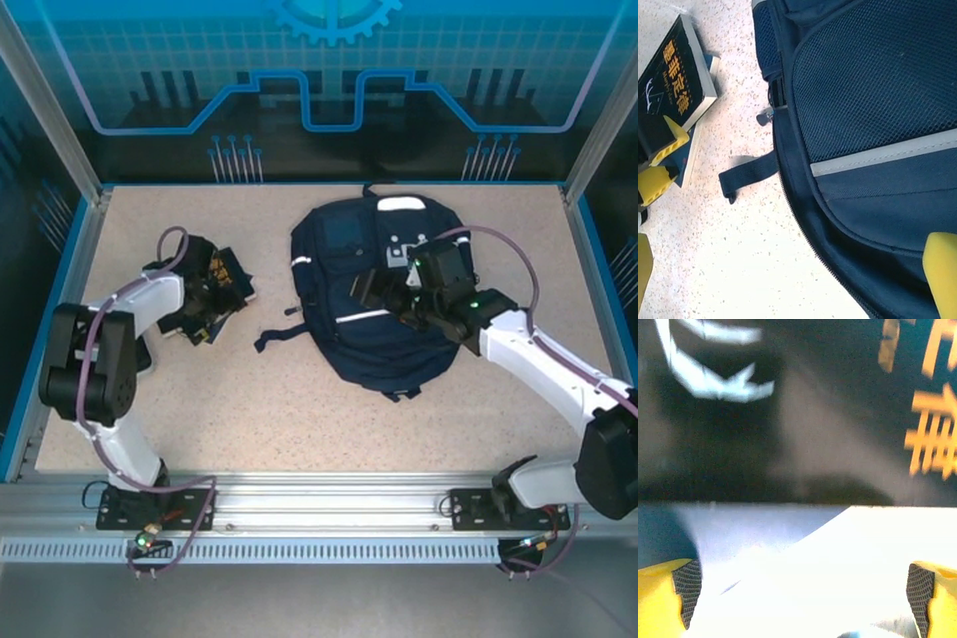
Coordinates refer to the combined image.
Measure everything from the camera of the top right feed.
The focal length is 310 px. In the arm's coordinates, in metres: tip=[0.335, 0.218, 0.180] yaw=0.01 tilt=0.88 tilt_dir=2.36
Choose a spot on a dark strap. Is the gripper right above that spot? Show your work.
Dark strap: pixel (746, 174)
Going straight down, the gripper lands at: (905, 212)
Gap right in the image ≈ -0.184 m
Gap up in the image ≈ 0.022 m
Image right, in the arm's axes = (cos(yaw), sin(yaw)) = (cos(0.01), sin(0.01)) = (1.000, 0.010)
Image up, in the arm's axes = (-sin(yaw), cos(yaw)) = (-0.010, 1.000)
Move = gap right × image right + gap up × image up = -0.184 × (1.000, 0.010) + 0.022 × (-0.010, 1.000) = (-0.184, 0.020) m
Goal = tip + move = (0.335, 0.218) + (-0.184, 0.020) = (0.151, 0.238) m
Distance to move = √((-0.184)² + 0.020²) = 0.185 m
Lined up (within 0.02 m)? 0.185 ≥ 0.02, so no
